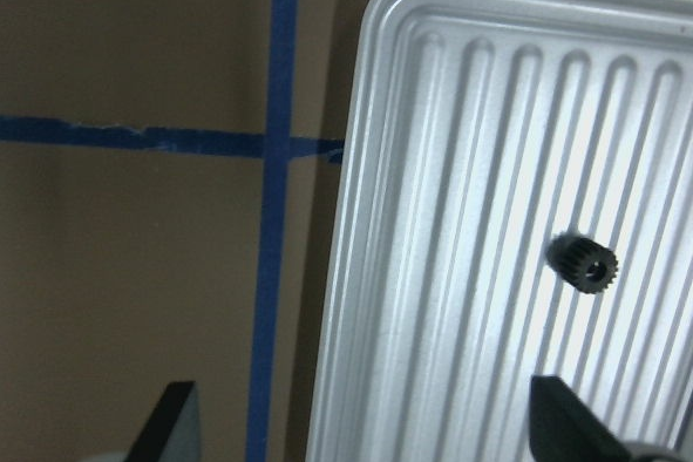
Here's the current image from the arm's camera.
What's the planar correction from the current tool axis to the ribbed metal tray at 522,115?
Move 7.0 cm right and 8.3 cm up.

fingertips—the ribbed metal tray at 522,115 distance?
Distance is 13.0 cm.

